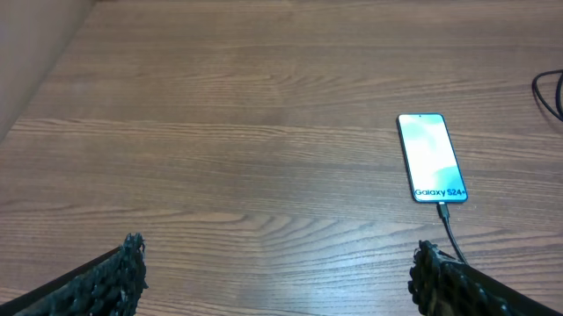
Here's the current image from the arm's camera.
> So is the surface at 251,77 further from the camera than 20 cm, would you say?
yep
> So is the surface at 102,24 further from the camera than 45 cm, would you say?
yep
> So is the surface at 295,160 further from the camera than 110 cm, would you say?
nope
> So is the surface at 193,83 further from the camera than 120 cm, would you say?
nope
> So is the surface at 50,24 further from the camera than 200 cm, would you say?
nope
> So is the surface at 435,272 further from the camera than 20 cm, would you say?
nope
